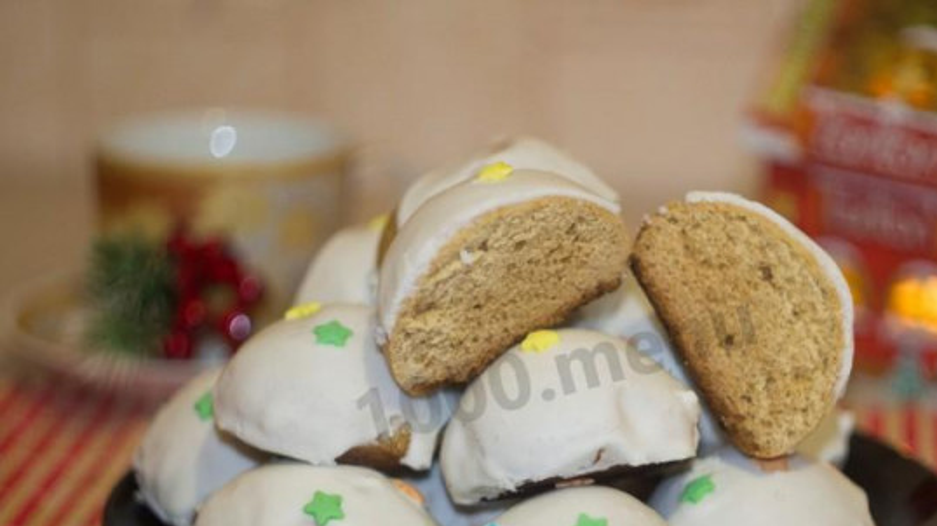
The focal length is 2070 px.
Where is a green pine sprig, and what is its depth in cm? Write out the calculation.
Pixel: (129, 295)
Opposite edges: (129, 236), (129, 354)
Apparent size = 354 − 236 = 118 px
Physical size ≈ 4.0 cm
Distance = focal length × physical size ÷ apparent size = 2070 × 4.0 ÷ 118 = 70.2 cm
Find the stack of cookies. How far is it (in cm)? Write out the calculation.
Pixel: (528, 425)
Opposite edges: (136, 467), (842, 389)
Apparent size = √((842 − 136)² + (467 − 389)²) = 710 px
Physical size ≈ 17.0 cm
Distance = focal length × physical size ÷ apparent size = 2070 × 17.0 ÷ 710 = 49.6 cm
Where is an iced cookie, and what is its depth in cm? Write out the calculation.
Pixel: (749, 316)
Opposite edges: (687, 197), (812, 427)
Apparent size = √((812 − 687)² + (427 − 197)²) = 262 px
Physical size ≈ 6.4 cm
Distance = focal length × physical size ÷ apparent size = 2070 × 6.4 ÷ 262 = 50.6 cm
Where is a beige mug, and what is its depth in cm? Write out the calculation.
Pixel: (229, 187)
Opposite edges: (96, 161), (342, 209)
Apparent size = √((342 − 96)² + (209 − 161)²) = 251 px
Physical size ≈ 8.8 cm
Distance = focal length × physical size ÷ apparent size = 2070 × 8.8 ÷ 251 = 72.6 cm
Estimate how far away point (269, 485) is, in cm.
49.1
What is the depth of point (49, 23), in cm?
98.3
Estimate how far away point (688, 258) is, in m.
0.52
